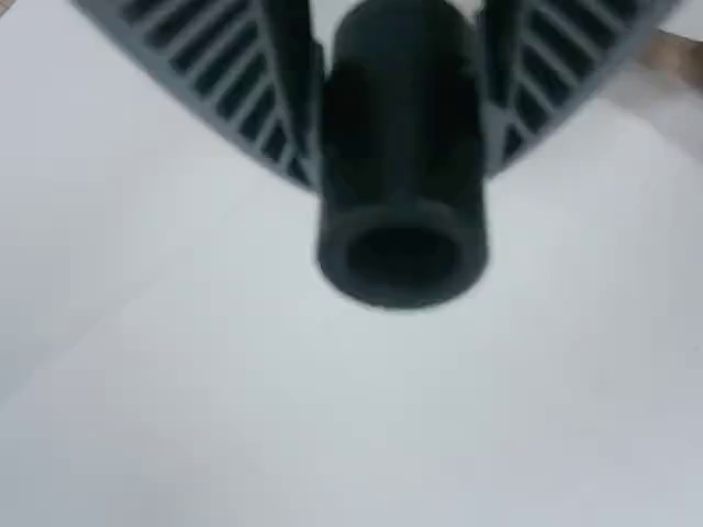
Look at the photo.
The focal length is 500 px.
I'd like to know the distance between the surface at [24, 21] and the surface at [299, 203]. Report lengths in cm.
14.0cm

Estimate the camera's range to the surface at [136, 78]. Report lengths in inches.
8.7in

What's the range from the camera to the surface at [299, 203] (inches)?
9.4in

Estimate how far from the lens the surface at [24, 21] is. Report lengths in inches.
8.4in

